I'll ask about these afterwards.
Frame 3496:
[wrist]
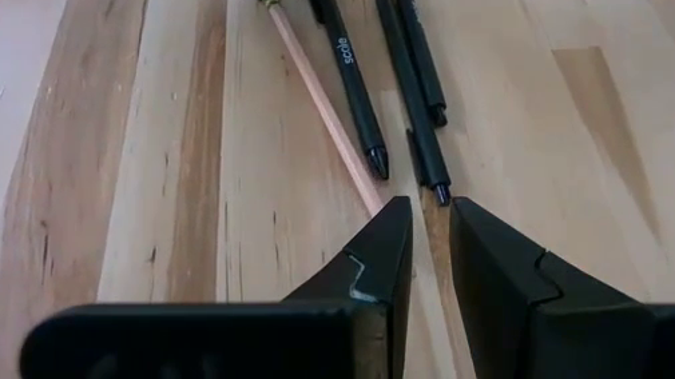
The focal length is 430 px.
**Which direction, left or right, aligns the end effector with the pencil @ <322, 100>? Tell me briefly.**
Left, as far as I can tell.

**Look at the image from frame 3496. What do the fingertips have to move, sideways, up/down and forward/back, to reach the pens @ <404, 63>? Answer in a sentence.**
It's 0.8 cm to the left, 1.8 cm up and 13.1 cm forward.

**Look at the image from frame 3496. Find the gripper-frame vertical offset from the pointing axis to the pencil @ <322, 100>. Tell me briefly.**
Roughly 0.2 cm up.

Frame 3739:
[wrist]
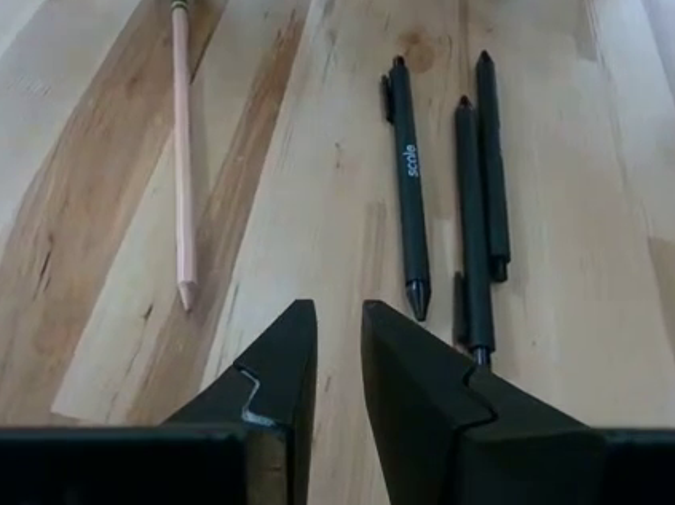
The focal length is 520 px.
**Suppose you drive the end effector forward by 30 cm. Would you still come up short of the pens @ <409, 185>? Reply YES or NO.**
NO

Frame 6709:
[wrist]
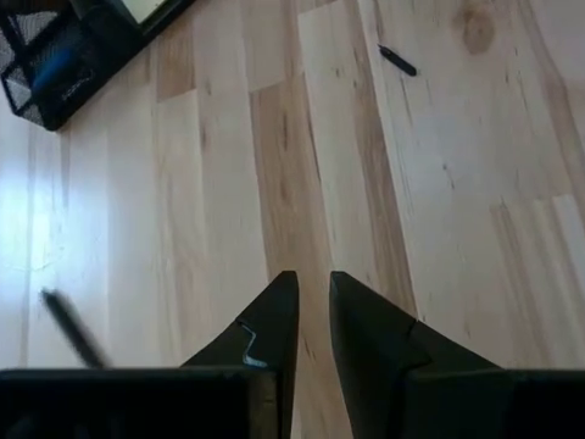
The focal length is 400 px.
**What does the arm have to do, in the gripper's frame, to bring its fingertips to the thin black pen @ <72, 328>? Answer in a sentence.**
It's 17.7 cm to the left, 12.8 cm down and 16.4 cm forward.

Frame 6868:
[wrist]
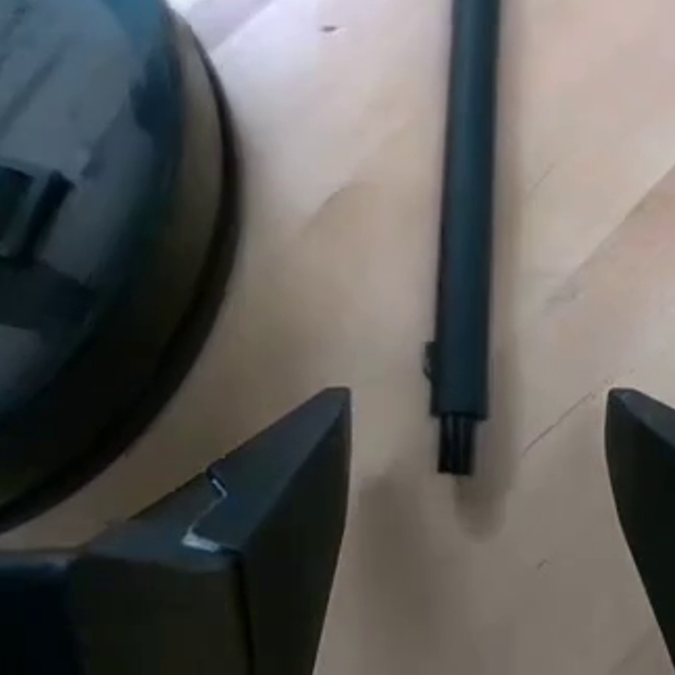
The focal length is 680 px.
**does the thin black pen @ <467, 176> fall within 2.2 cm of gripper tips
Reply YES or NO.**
NO

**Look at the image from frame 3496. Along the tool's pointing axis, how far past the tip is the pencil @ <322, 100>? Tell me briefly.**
11.2 cm ahead.

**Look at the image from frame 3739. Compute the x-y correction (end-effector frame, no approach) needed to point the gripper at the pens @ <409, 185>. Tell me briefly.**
3.6 cm to the right and 0.0 cm up, roughly.

